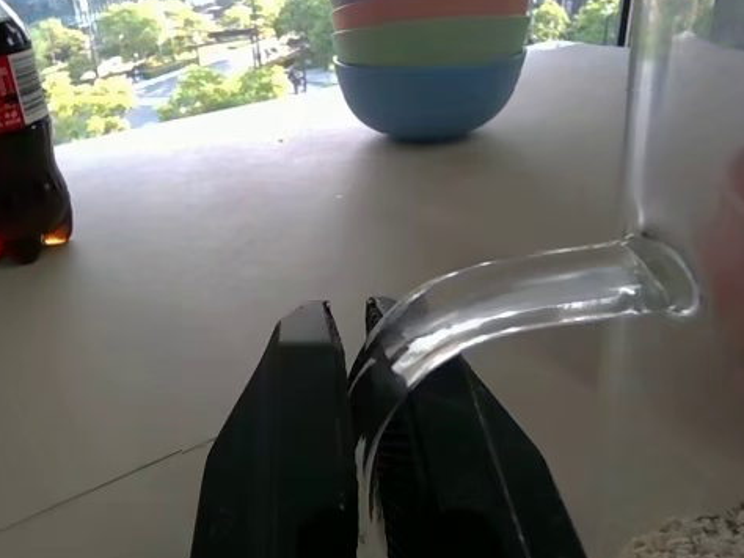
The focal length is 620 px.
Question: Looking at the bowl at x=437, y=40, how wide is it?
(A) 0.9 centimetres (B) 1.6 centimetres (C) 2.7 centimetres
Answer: (C)

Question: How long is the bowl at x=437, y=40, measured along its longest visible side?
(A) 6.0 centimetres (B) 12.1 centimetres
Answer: (B)

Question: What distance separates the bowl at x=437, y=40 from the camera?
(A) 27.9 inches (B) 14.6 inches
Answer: (B)

